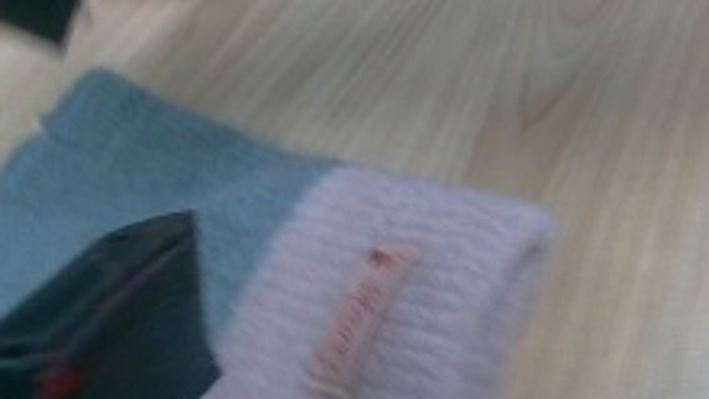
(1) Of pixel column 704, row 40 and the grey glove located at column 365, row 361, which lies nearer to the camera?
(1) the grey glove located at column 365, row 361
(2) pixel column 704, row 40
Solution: 1
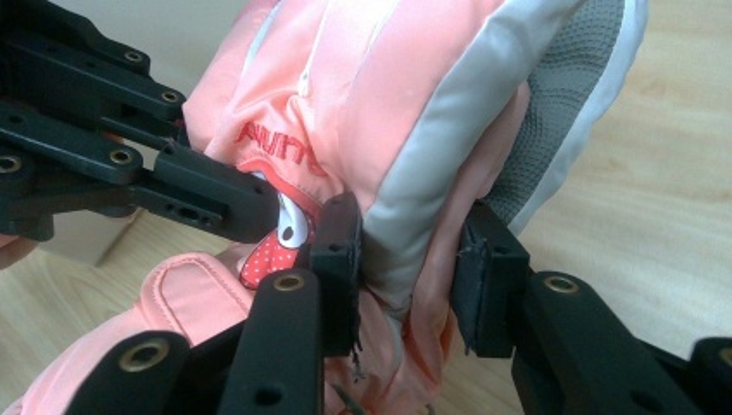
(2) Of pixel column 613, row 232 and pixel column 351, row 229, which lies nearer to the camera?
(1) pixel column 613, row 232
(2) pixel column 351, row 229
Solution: 2
